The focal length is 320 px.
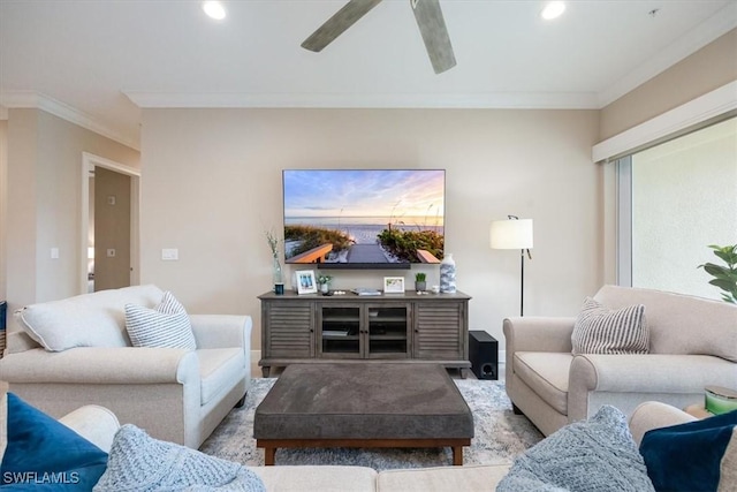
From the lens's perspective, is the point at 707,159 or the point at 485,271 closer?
the point at 707,159

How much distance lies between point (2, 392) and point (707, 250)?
542cm

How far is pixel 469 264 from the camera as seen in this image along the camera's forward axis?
331cm

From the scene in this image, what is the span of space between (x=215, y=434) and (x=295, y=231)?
1799 mm

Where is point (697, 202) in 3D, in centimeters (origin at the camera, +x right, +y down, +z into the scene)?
(246, -33, 243)

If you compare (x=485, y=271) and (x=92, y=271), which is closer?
(x=485, y=271)

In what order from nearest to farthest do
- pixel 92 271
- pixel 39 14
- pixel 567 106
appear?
pixel 39 14 < pixel 567 106 < pixel 92 271

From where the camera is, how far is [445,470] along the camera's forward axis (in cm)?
104

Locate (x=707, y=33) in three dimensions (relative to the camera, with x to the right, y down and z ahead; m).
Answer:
(2.30, -1.44, 2.21)

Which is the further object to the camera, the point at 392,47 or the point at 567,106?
the point at 567,106

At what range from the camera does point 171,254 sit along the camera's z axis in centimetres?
329

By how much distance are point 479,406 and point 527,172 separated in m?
2.29

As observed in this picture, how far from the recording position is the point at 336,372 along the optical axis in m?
1.95

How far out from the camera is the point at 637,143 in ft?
9.05

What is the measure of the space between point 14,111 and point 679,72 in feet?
19.5

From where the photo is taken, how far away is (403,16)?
7.11ft

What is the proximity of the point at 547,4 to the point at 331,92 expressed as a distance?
189 centimetres

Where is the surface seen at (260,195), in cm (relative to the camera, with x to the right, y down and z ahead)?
(-110, -52, 331)

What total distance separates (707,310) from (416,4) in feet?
6.73

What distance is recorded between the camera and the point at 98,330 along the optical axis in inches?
68.9

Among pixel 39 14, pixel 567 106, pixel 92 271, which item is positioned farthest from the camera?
pixel 92 271

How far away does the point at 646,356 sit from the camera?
1502mm

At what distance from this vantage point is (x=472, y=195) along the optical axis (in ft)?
10.9
